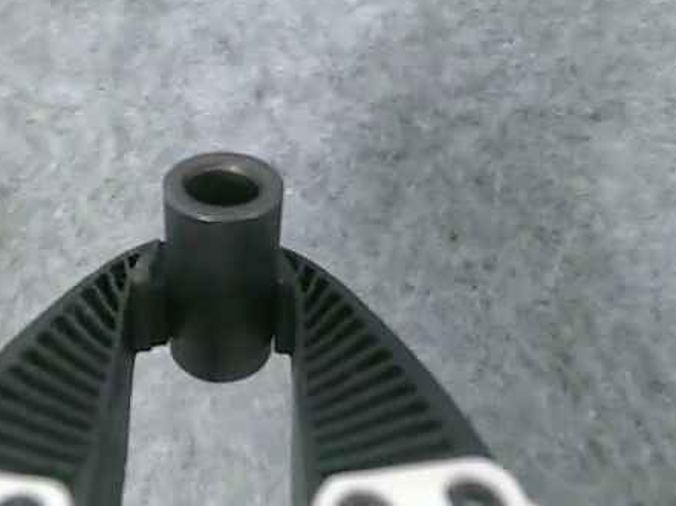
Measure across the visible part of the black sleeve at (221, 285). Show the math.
Actual size ≈ 4.1 cm
Opposite edges: (219, 381), (224, 152)
Size in the image = √((224 − 219)² + (381 − 152)²) = 229 px
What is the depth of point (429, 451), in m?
0.082
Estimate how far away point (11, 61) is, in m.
0.279
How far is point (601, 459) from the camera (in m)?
0.185
